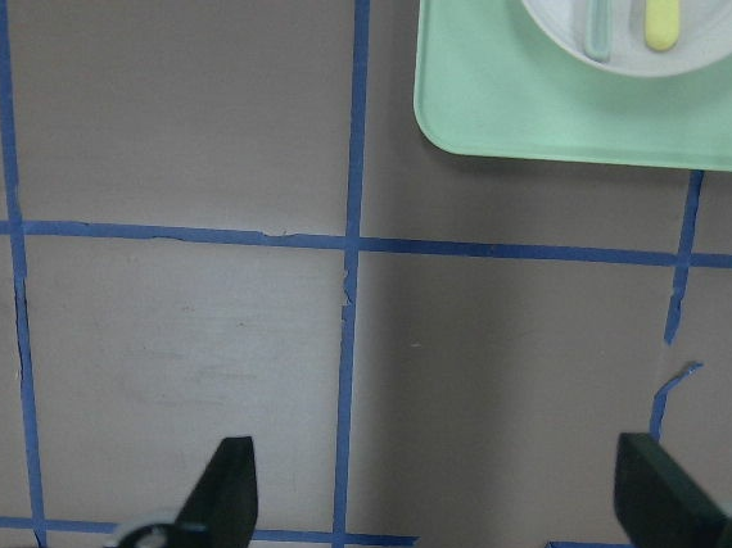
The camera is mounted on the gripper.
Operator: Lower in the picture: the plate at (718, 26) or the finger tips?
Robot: In the picture, the finger tips appear lower than the plate at (718, 26).
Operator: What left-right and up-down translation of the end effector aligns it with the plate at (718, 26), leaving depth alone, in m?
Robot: Shift 0.197 meters right and 0.170 meters up.
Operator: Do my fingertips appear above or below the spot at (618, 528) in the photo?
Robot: In the photo, the fingertips are above the spot at (618, 528).
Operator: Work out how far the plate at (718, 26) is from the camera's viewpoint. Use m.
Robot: 0.391 meters from the camera.
